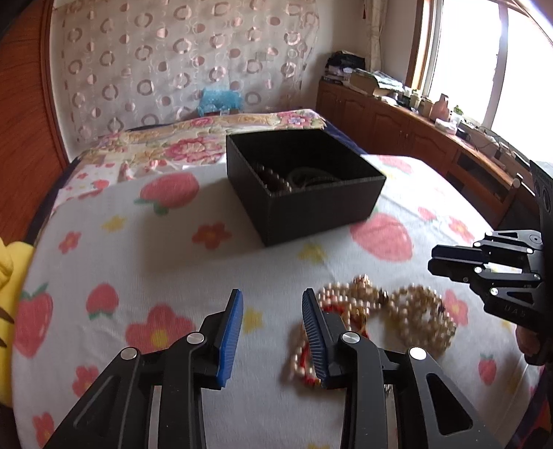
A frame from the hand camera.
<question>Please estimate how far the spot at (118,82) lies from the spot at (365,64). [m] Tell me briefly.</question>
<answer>It's about 2.139 meters.</answer>
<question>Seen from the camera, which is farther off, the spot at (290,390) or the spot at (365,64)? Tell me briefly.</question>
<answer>The spot at (365,64) is farther.</answer>
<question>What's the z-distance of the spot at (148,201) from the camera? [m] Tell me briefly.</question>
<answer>Roughly 0.231 meters from the viewpoint.</answer>
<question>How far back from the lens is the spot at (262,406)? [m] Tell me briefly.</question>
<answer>Somewhere near 0.103 meters.</answer>
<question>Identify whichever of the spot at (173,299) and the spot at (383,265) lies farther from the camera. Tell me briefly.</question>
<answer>Farther: the spot at (383,265)</answer>
